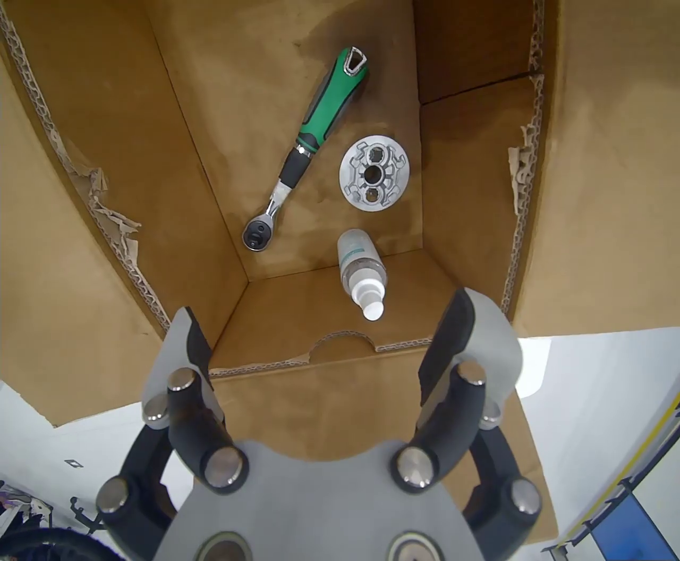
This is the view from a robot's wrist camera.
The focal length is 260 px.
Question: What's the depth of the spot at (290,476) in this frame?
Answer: The camera sees the spot at (290,476) at a depth of 5.6 centimetres.

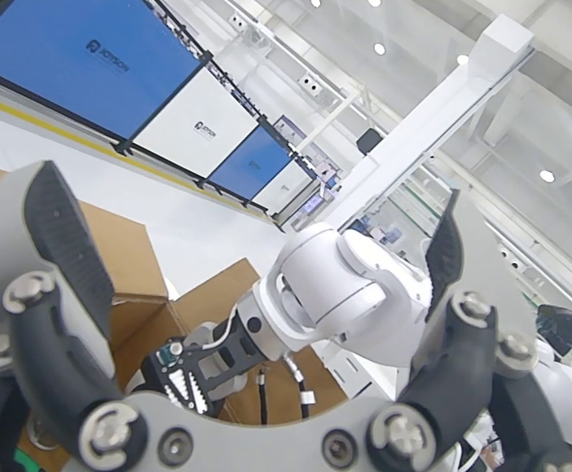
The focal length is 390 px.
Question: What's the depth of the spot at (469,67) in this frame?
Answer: The camera sees the spot at (469,67) at a depth of 540.9 centimetres.

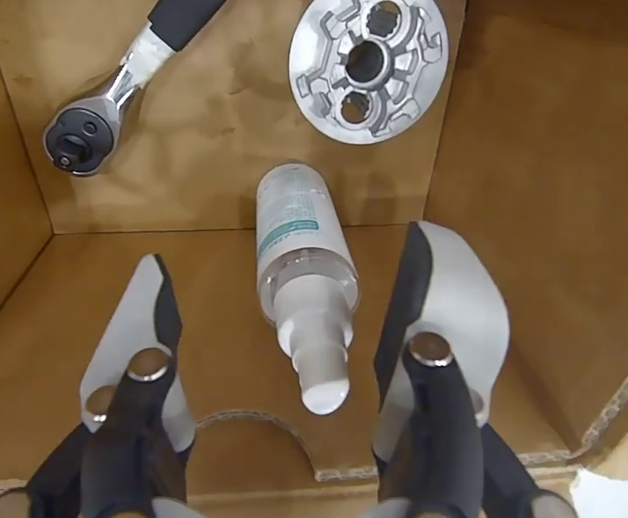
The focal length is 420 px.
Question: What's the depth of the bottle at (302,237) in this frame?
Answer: The camera sees the bottle at (302,237) at a depth of 15.9 centimetres.

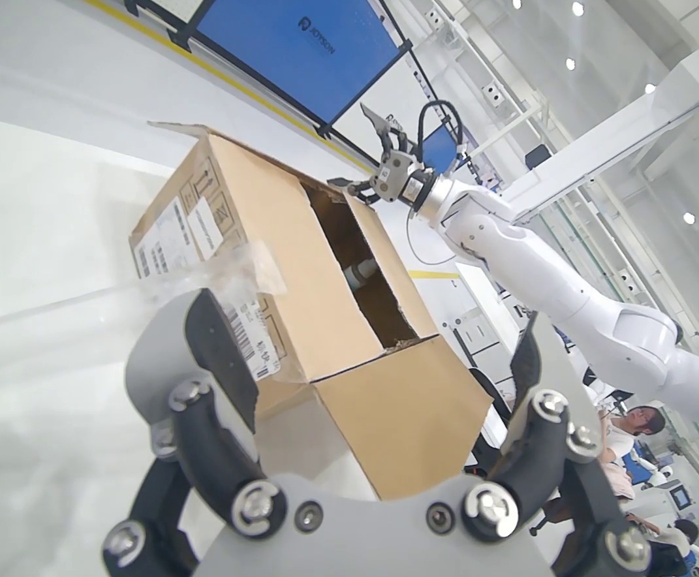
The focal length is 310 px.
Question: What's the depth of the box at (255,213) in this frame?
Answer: The camera sees the box at (255,213) at a depth of 27.2 centimetres.

